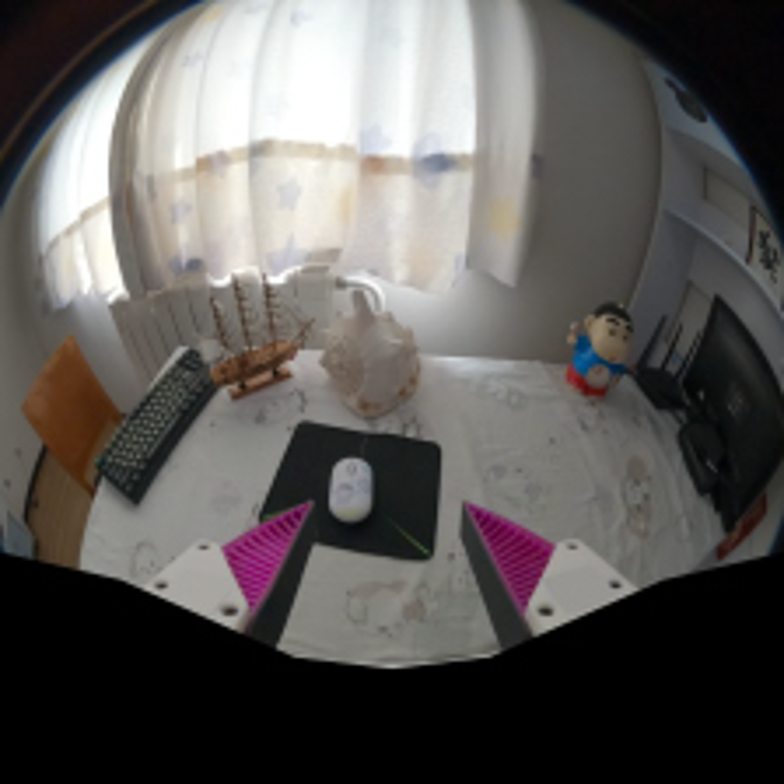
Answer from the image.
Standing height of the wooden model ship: 14.5 cm
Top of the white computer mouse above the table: 3.7 cm
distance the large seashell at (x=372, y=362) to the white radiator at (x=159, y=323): 76.9 cm
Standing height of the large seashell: 15.0 cm
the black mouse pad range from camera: 40.1 cm
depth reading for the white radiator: 74.4 cm
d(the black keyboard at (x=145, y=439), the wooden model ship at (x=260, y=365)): 26.4 cm
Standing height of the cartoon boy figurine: 21.4 cm
